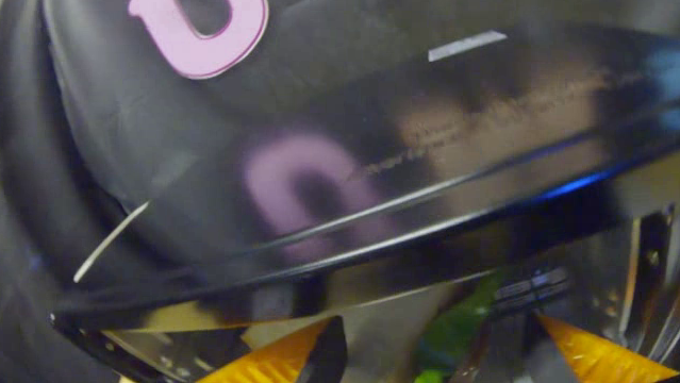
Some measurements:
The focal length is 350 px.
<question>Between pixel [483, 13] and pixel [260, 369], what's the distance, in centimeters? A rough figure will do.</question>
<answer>53 centimeters</answer>
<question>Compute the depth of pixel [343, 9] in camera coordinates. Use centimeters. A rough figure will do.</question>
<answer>46 centimeters</answer>
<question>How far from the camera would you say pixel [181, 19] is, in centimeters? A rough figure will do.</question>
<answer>52 centimeters</answer>
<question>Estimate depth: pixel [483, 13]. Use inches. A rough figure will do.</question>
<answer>16 inches</answer>
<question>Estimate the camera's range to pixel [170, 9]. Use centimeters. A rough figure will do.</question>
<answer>51 centimeters</answer>
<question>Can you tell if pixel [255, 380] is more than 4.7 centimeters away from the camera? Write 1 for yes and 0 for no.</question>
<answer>1</answer>
